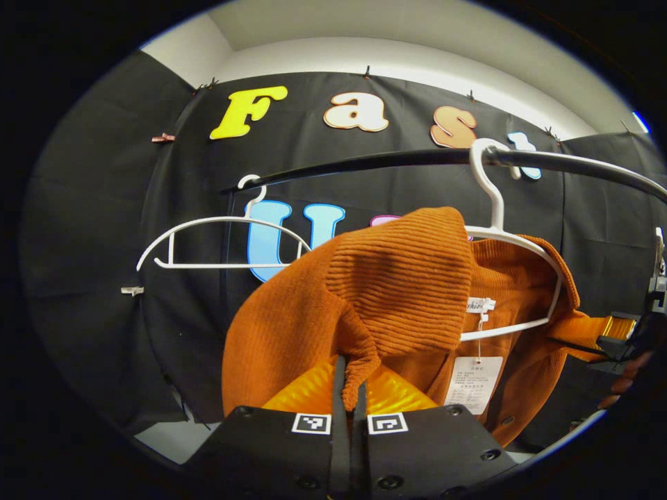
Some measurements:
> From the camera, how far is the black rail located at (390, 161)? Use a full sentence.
The camera sees the black rail located at (390, 161) at a depth of 209 millimeters.
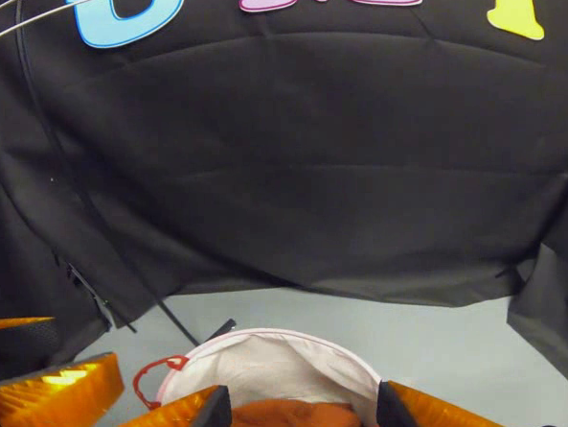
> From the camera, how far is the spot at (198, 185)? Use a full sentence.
The camera sees the spot at (198, 185) at a depth of 720 millimeters.
